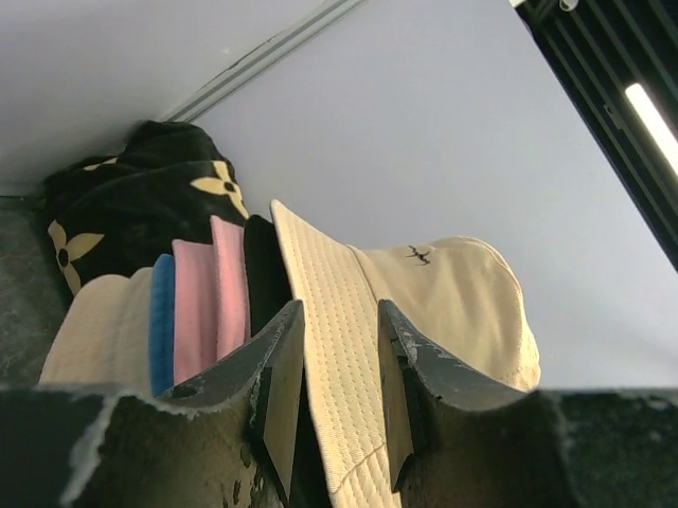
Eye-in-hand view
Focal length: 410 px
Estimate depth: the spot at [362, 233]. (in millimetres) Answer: 792
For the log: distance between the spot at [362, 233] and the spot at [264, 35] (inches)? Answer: 15.7
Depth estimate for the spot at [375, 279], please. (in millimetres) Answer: 251
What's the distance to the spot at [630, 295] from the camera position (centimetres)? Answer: 78.1
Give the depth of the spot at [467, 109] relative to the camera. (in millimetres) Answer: 774
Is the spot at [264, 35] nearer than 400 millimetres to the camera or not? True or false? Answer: False.
